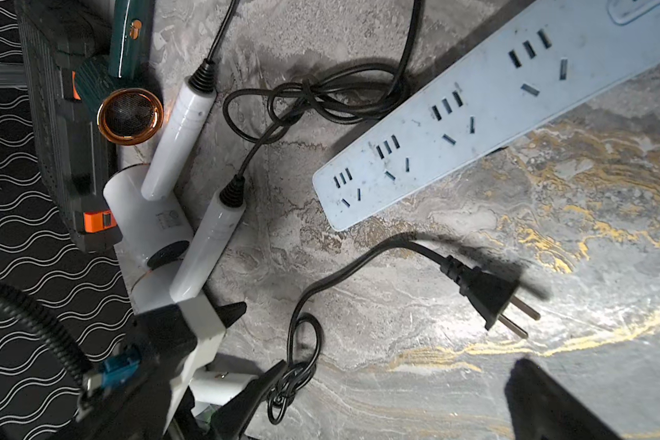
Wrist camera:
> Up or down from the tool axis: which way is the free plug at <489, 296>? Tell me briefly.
Go down.
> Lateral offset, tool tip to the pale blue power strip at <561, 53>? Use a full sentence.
The lateral move that lines the hand up with the pale blue power strip at <561, 53> is 8.7 cm to the right.
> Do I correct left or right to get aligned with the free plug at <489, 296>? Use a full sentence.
For alignment with the free plug at <489, 296>, the direction of travel is right.
